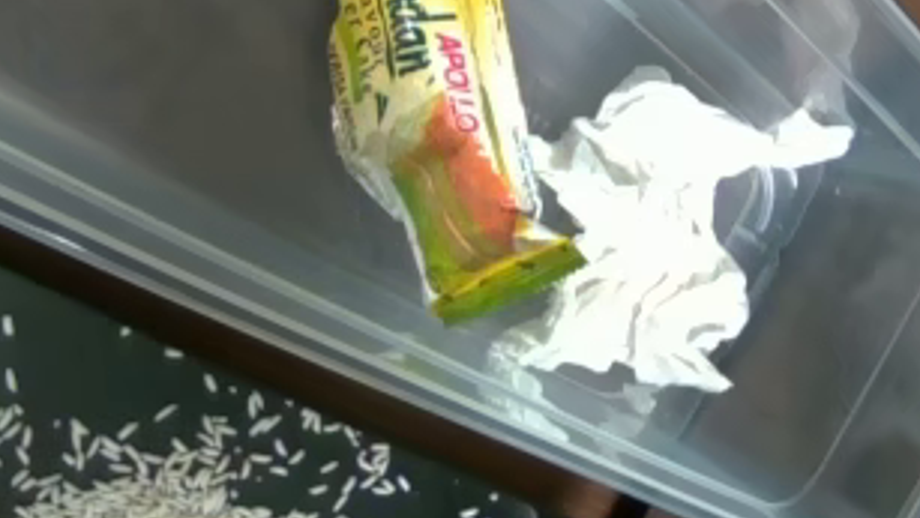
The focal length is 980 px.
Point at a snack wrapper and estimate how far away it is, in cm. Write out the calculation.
Position in the image: (433, 151)
Edge pixels: (335, 109), (510, 66)
Span in the image = sqrt((510 - 335)**2 + (109 - 66)**2) = 180 px
Physical span ~ 5.0 cm
Distance from the camera = focal length * physical span / span in the image = 980 * 5.0 / 180 = 27.2 cm
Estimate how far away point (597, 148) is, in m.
0.29
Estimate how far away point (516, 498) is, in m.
0.35
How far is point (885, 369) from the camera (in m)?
0.32
